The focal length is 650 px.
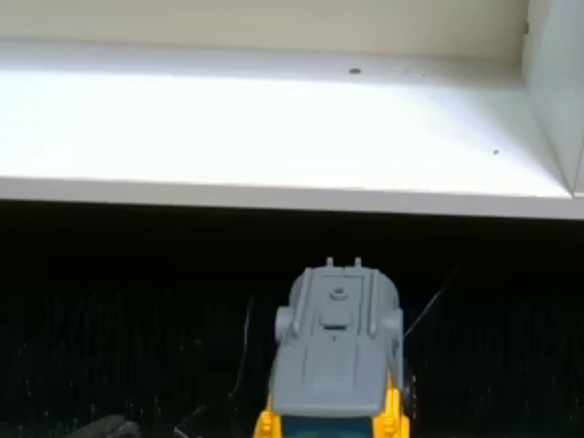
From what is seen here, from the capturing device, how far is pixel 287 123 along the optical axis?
359mm

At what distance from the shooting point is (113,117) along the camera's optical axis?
1.224ft

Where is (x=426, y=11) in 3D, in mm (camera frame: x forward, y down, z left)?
(442, -140, -92)

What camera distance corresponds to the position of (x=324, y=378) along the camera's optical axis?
0.761 feet

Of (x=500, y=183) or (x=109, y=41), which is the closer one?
(x=500, y=183)

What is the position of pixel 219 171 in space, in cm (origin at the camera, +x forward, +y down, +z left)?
(31.4, -2.1, 3.1)

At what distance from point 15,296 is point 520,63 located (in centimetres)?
35.2

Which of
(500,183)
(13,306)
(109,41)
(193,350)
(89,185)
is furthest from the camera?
(109,41)

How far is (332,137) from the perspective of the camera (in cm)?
34.3

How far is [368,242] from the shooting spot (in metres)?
0.43

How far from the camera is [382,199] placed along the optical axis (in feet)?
0.97

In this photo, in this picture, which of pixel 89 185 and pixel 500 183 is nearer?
pixel 500 183

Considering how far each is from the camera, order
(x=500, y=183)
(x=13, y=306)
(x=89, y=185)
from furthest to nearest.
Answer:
(x=13, y=306)
(x=89, y=185)
(x=500, y=183)

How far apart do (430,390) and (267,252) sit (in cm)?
15.6

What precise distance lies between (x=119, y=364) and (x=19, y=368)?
48 mm

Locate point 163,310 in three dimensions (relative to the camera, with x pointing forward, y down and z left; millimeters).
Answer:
(382, 52, 70)

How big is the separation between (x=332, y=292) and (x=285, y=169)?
0.08 m

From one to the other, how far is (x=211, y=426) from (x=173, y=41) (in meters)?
0.28

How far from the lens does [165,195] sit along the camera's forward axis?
31.3cm

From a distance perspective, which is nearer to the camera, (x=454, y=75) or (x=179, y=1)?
(x=454, y=75)

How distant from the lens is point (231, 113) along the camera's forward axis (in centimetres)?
37.2

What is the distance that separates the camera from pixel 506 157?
0.32 metres

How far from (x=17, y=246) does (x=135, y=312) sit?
113 millimetres
